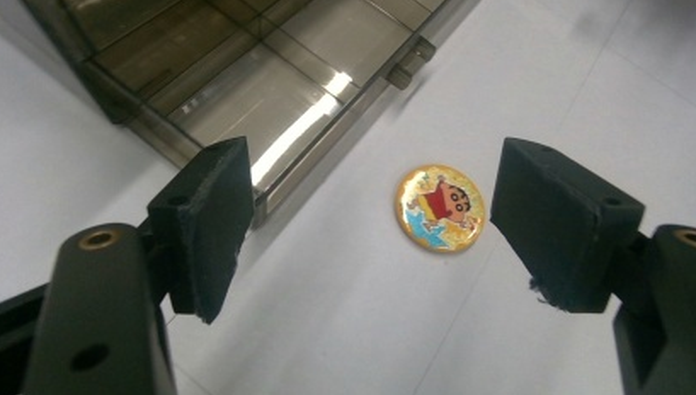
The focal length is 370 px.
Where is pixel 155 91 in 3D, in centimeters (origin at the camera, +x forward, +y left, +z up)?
(17.2, 8.9, 5.0)

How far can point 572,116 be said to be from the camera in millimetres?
220

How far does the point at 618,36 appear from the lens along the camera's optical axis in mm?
259

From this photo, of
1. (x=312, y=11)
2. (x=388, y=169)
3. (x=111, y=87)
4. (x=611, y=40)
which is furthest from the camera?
(x=611, y=40)

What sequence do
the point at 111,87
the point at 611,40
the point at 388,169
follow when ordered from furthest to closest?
the point at 611,40 → the point at 388,169 → the point at 111,87

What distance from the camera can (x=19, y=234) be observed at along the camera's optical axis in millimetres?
142

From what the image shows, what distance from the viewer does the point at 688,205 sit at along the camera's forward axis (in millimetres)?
210

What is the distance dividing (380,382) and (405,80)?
0.449 feet

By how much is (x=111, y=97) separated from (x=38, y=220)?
0.056 meters

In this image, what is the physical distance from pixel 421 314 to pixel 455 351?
0.067ft

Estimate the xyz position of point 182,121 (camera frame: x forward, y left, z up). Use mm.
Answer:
(173, 77, 35)

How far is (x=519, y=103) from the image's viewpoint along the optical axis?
8.48 inches

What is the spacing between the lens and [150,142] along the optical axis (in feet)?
0.543

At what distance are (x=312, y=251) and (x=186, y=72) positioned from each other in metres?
0.107

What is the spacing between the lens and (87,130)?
163 millimetres

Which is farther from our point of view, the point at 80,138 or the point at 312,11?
the point at 312,11

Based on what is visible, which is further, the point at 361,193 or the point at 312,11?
the point at 312,11

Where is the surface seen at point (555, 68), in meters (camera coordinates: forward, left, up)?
(0.233, -0.132, 0.082)

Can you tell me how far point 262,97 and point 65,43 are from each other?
8.1 centimetres

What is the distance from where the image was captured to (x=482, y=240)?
17.6 cm

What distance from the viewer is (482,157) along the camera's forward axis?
0.195 m

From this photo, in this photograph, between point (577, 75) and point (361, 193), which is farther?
point (577, 75)

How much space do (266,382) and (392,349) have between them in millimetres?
51
